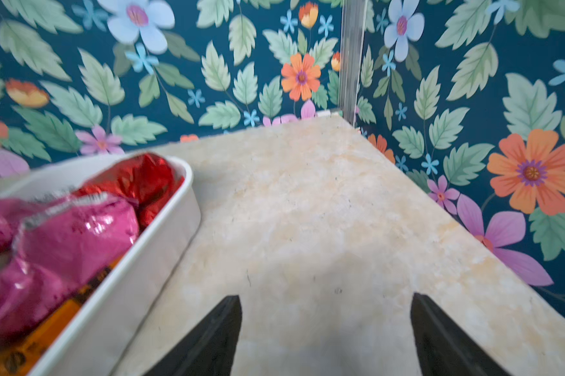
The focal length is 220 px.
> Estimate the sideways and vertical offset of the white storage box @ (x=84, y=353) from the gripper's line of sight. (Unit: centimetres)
13.9 cm left / 5.4 cm down
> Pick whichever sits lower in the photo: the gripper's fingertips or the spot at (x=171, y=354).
the spot at (x=171, y=354)
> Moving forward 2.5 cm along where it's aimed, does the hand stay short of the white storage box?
no
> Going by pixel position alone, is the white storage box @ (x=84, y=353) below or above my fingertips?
below
